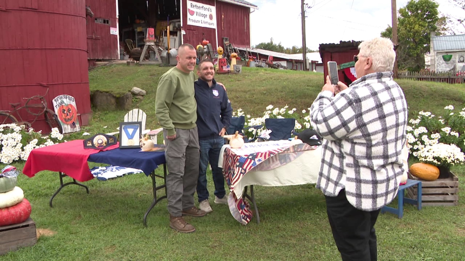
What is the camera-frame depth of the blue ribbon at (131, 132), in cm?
472.7
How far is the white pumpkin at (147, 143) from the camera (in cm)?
441.0
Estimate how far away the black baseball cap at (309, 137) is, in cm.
479.7
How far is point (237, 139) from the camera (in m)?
4.37
